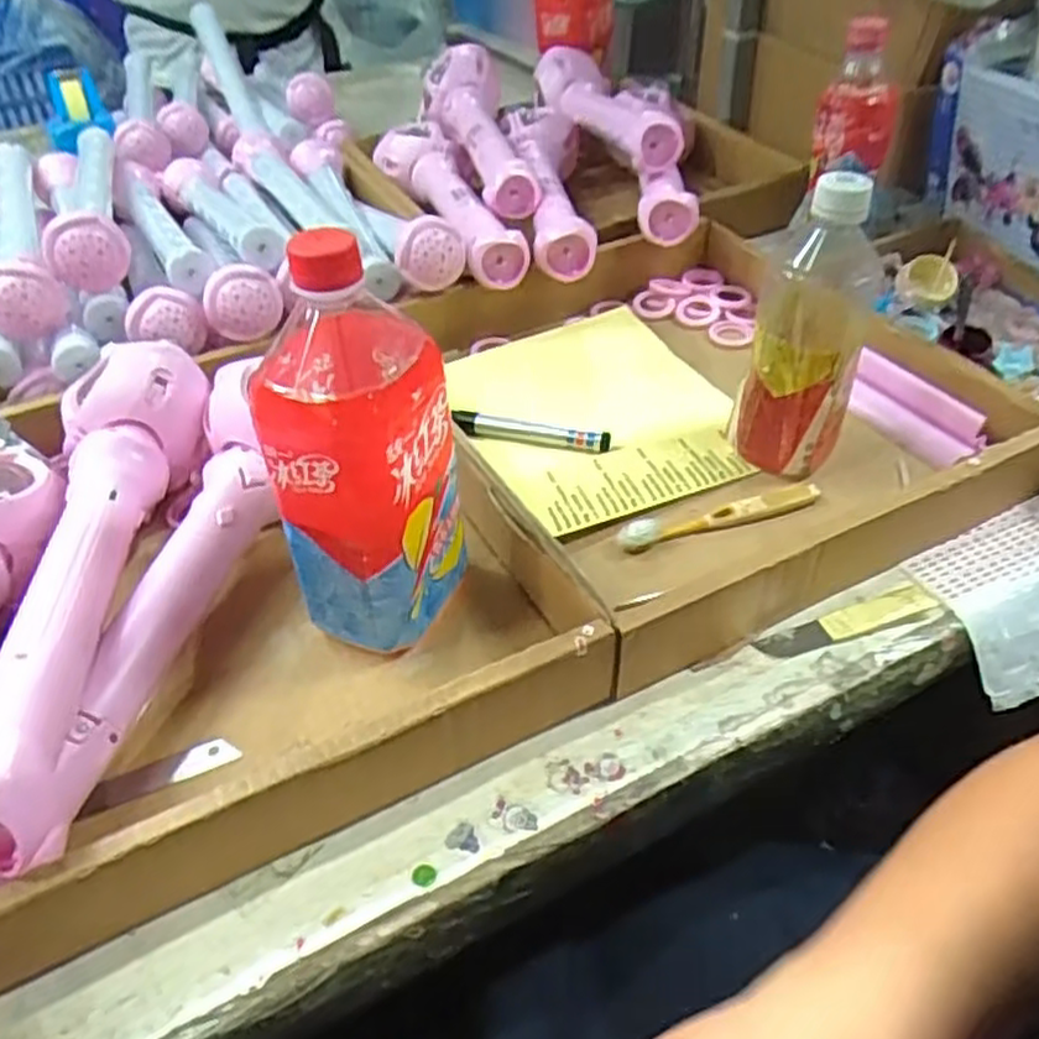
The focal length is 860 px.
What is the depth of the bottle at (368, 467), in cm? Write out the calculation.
Edge pixels: (320, 228), (387, 653)
Actual size parallel to the image plane ≈ 21.8 cm
Apparent size = sqrt((387 - 320)^2 + (653 - 228)^2) = 430 px
Depth = focal length * actual size / apparent size = 860 * 21.8 / 430 = 43.6 cm
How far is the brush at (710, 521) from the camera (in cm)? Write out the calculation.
Edge pixels: (617, 541), (819, 489)
Actual size parallel to the image plane ≈ 13.1 cm
Apparent size = sqrt((819 - 617)^2 + (541 - 489)^2) = 209 px
Depth = focal length * actual size / apparent size = 860 * 13.1 / 209 = 53.9 cm
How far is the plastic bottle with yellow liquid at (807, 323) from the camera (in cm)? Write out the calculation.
Edge pixels: (850, 170), (770, 472)
Actual size parallel to the image plane ≈ 19.5 cm
Apparent size = sqrt((850 - 770)^2 + (472 - 170)^2) = 312 px
Depth = focal length * actual size / apparent size = 860 * 19.5 / 312 = 53.8 cm
